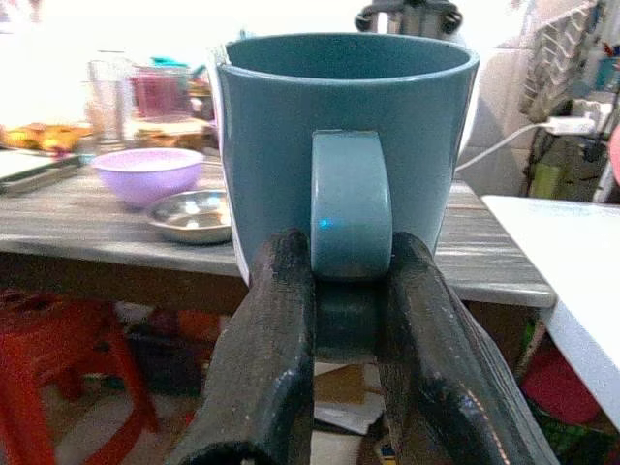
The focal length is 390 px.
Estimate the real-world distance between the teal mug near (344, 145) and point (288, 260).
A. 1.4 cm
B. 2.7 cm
B
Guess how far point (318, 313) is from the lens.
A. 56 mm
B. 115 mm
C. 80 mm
C
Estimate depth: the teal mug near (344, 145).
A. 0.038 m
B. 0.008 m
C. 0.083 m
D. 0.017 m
C
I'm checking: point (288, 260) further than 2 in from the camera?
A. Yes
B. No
A
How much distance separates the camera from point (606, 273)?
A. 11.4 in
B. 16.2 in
B
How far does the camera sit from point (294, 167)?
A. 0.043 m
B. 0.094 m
B
